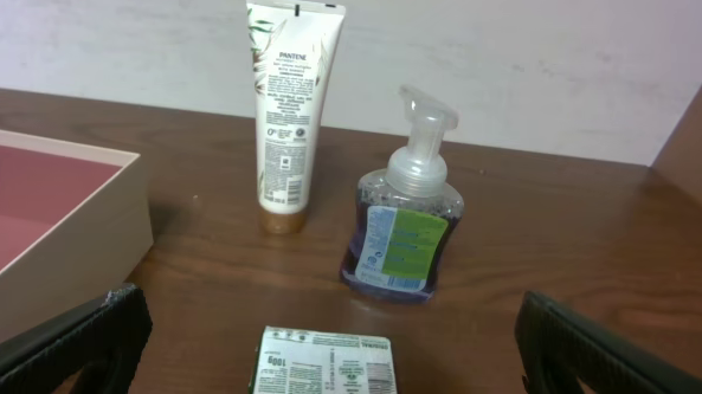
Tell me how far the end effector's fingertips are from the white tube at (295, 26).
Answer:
25.5cm.
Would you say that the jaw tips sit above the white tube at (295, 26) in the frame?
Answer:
No.
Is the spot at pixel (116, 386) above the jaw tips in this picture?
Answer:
No.
